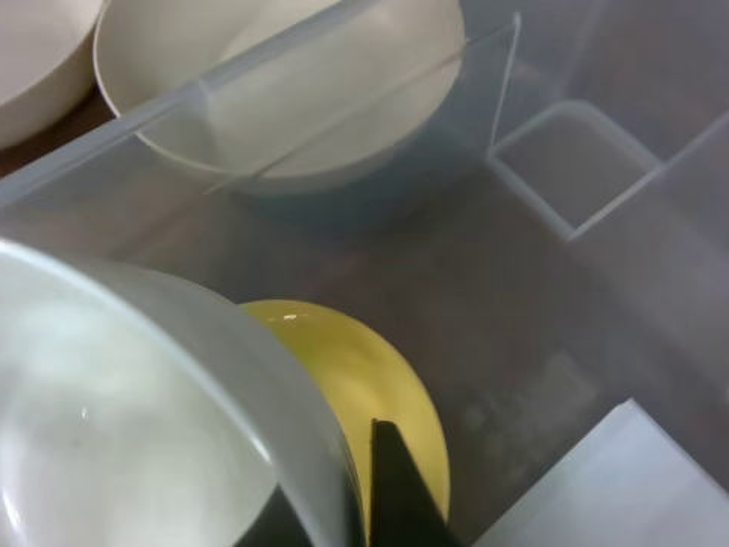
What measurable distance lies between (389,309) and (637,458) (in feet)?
0.43

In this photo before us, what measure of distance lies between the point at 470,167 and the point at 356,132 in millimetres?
71

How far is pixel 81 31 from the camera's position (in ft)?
1.07

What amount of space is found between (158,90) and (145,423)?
25.0 cm

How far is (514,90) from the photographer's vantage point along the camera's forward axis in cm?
32.4

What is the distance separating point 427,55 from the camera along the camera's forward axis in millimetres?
292

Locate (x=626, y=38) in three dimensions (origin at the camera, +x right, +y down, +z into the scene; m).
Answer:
(0.181, -0.163, 0.348)

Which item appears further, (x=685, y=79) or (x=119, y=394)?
(x=685, y=79)

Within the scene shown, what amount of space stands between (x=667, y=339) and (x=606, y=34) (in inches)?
8.73

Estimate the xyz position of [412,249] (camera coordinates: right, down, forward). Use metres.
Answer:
(0.026, -0.013, 0.271)

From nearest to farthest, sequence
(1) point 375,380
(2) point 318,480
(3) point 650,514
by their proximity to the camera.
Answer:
1. (2) point 318,480
2. (1) point 375,380
3. (3) point 650,514

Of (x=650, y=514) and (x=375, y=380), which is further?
(x=650, y=514)

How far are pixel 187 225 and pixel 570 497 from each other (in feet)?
0.77

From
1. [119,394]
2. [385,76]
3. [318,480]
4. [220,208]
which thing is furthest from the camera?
[385,76]

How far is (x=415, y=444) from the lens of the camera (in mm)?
172

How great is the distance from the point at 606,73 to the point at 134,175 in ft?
1.02

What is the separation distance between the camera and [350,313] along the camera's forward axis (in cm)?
25.4

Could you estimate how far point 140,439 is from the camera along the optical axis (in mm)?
107

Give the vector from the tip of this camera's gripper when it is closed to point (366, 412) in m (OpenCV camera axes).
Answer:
(0.006, 0.016, 0.084)

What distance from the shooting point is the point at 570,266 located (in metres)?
0.27

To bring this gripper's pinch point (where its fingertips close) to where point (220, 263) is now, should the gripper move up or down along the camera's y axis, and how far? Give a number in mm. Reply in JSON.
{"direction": "up", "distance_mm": 40}

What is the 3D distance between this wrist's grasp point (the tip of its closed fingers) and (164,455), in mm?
41

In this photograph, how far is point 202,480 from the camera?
0.10m

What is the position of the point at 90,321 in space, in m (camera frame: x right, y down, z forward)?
(-0.058, 0.010, 0.102)

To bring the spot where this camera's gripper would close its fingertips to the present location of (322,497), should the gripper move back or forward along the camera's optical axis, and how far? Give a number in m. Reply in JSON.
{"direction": "back", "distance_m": 0.025}

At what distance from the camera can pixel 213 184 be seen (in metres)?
0.29

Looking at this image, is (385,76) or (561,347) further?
(385,76)
